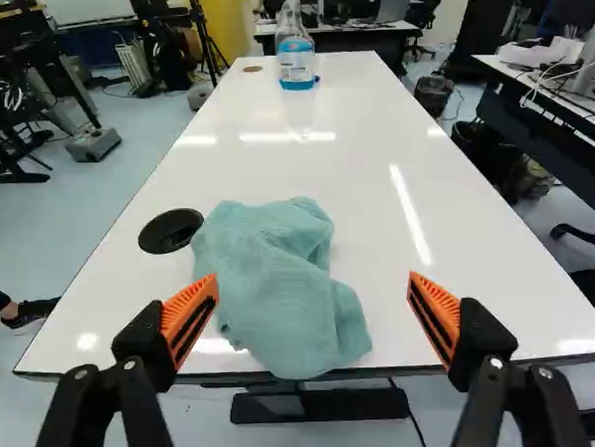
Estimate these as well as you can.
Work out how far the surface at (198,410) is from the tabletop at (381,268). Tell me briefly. Somewhere around 89 cm.
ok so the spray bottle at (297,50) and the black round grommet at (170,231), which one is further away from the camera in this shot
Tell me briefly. The spray bottle is more distant.
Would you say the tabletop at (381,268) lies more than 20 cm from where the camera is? yes
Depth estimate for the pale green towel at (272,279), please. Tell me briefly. The depth is 22 cm.
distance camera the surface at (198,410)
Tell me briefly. 80 cm.
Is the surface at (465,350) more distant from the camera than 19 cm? no
